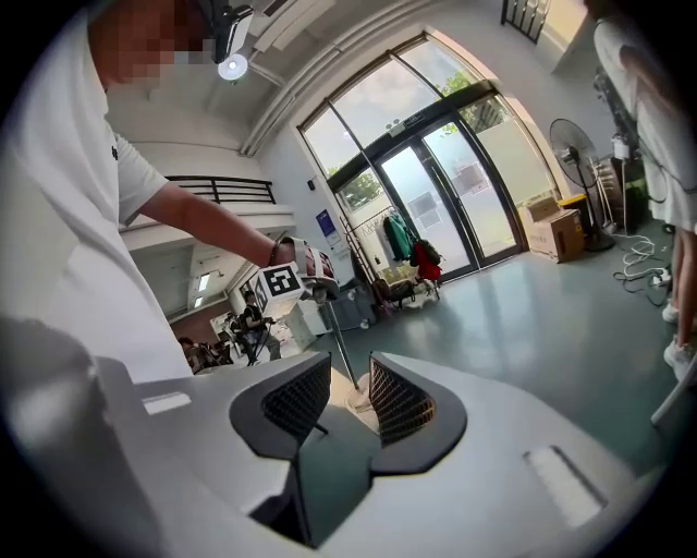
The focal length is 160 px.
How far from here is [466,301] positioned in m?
1.520

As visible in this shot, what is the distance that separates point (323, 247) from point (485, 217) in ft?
8.176

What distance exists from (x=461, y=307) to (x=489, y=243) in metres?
1.120

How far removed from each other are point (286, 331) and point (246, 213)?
108.64 inches

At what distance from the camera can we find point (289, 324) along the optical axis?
3.191m

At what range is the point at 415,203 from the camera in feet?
7.192

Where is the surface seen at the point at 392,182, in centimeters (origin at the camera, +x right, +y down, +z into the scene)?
(62.1, -137.9, 225.0)

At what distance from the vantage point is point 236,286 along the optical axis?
14.212 ft

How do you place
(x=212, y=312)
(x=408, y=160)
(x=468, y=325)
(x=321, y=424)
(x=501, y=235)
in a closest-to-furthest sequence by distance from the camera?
(x=321, y=424) < (x=468, y=325) < (x=501, y=235) < (x=408, y=160) < (x=212, y=312)

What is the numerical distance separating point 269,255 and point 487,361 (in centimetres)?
123.8

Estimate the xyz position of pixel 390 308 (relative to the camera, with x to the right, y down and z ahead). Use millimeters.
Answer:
(547, 484, 2237)

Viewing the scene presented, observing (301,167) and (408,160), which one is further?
(301,167)

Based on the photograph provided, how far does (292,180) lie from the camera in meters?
2.688

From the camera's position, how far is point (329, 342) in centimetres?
235.0

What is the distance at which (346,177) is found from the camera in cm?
248.2

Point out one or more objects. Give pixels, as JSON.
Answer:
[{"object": "far-off handle", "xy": [339, 343]}]

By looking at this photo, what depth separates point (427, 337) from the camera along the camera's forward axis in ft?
4.465

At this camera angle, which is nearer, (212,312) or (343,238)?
(343,238)
